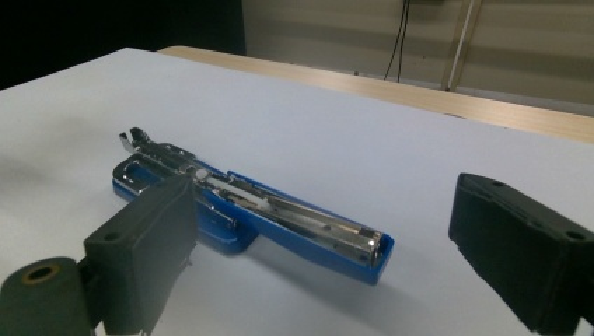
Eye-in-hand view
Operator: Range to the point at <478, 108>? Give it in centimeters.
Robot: Depth: 35.5 centimeters.
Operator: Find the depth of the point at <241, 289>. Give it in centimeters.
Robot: I'd estimate 17.0 centimeters.
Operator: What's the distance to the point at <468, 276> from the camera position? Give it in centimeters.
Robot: Looks like 16.9 centimeters.
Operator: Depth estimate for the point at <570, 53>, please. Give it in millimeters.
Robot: That's 1086 millimeters.
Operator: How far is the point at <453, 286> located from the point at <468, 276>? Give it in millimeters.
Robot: ~12 millimeters
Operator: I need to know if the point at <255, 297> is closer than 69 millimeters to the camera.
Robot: no
